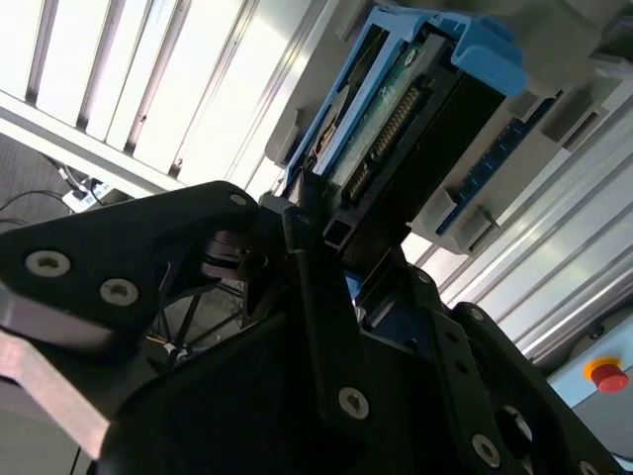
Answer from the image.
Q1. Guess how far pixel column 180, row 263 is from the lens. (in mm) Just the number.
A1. 96

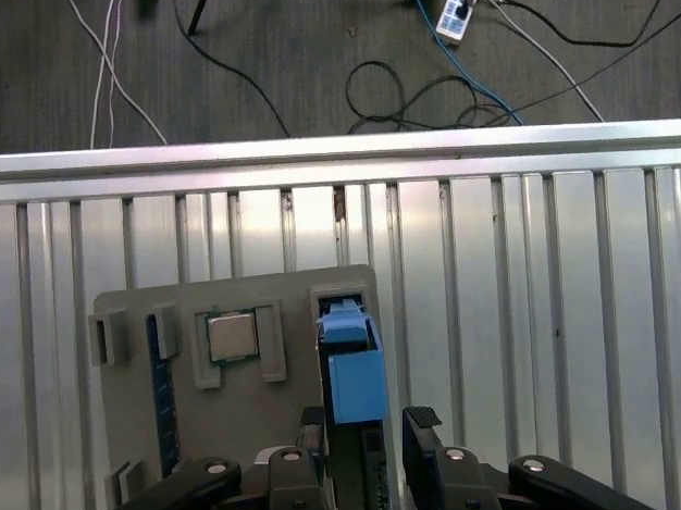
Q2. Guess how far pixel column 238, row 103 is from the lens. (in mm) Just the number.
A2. 1183

